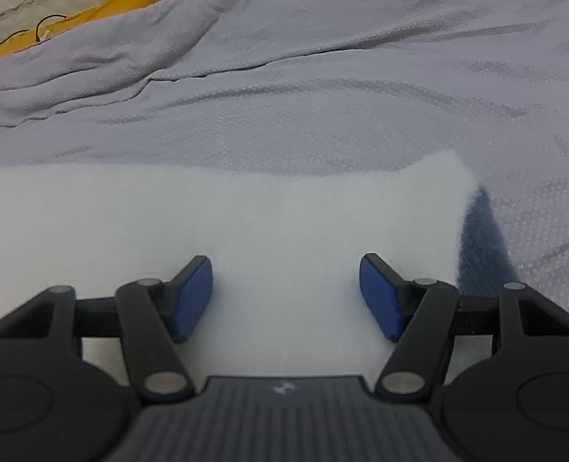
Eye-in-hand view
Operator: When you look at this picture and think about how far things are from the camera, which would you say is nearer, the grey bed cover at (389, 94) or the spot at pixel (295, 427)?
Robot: Pretty sure it's the spot at pixel (295, 427).
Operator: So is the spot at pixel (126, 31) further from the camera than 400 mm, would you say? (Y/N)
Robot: Y
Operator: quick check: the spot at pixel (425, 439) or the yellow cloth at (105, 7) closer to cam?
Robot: the spot at pixel (425, 439)
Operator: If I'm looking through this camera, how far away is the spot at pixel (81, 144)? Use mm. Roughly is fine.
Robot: Somewhere near 455 mm.
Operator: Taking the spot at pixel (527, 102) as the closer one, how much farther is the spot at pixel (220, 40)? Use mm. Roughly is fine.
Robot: Roughly 218 mm.
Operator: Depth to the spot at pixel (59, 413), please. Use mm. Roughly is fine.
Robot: The camera is 49 mm from the spot at pixel (59, 413).
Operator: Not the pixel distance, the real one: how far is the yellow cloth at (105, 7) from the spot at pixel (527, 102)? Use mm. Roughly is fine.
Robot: My estimate is 824 mm.
